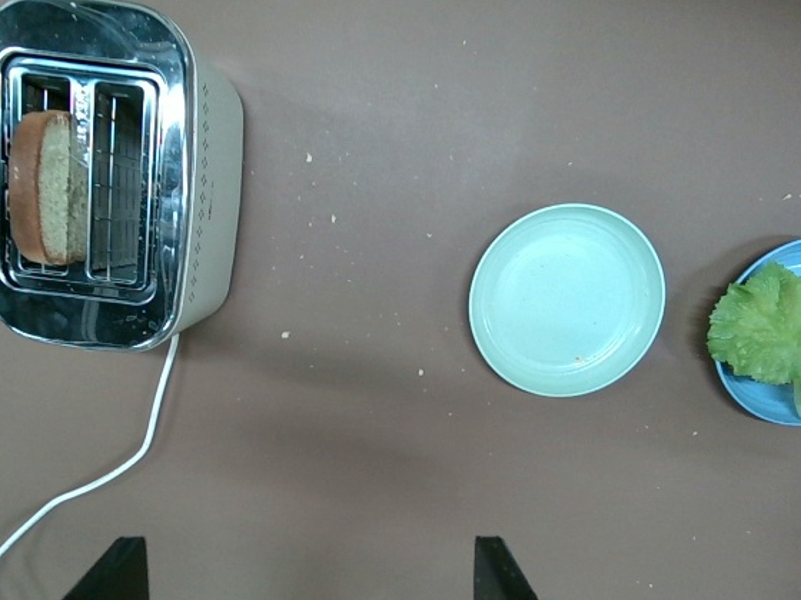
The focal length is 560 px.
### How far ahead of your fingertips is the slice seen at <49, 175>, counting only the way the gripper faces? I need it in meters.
0.212

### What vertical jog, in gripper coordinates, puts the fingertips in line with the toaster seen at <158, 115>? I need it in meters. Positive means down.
-0.199

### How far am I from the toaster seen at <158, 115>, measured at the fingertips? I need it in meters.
0.334

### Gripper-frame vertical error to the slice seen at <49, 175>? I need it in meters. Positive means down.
-0.152

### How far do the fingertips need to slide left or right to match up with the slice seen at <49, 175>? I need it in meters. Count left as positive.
0.187

